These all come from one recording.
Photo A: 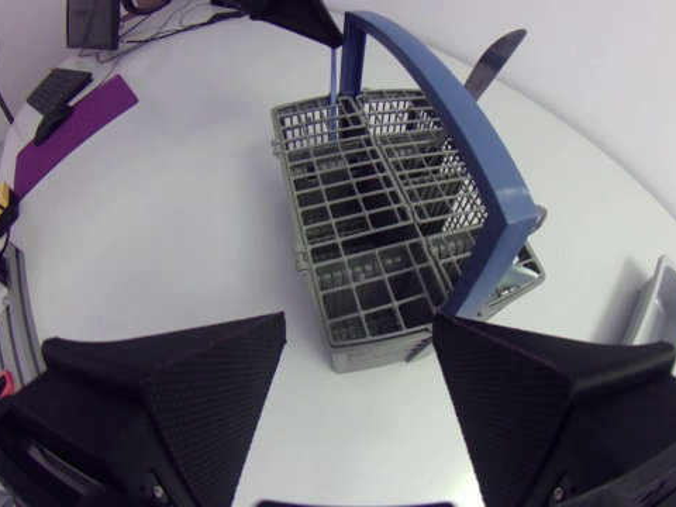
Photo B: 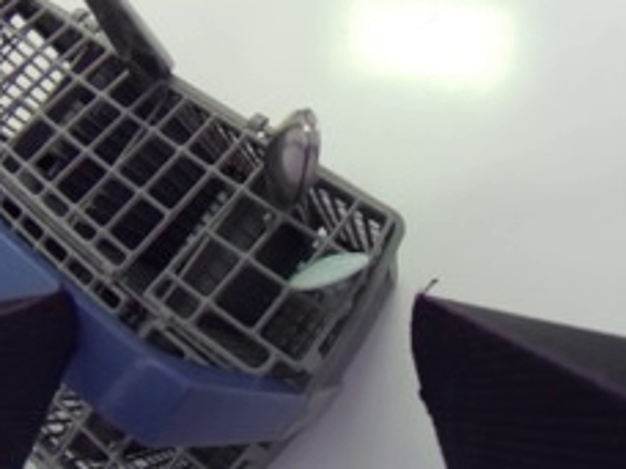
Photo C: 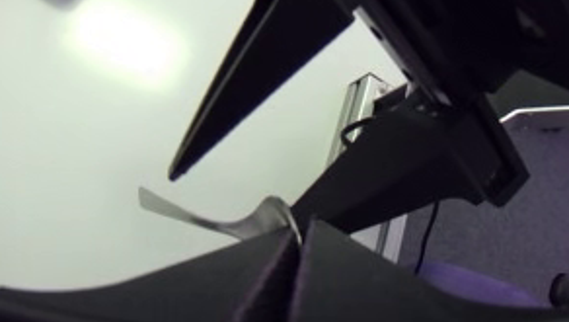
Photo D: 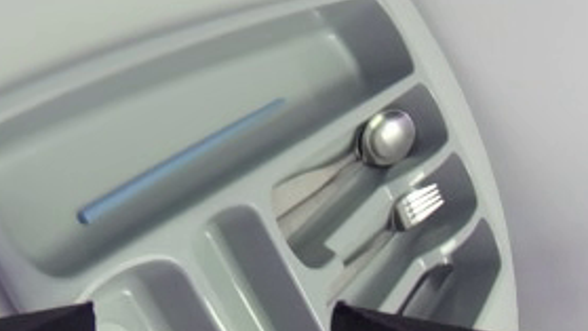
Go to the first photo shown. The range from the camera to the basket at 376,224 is 8.0 inches.
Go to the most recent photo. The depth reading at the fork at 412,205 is 15.8 inches.
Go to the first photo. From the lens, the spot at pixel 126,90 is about 20.6 inches away.
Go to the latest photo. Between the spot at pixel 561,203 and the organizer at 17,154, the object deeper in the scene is the spot at pixel 561,203.
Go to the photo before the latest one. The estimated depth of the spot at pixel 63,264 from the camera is 12.4 inches.
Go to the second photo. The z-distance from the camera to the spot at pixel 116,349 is 4.5 inches.
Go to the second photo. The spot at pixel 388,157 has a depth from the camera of 13.1 inches.
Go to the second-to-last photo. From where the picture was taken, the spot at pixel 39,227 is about 12.3 inches away.
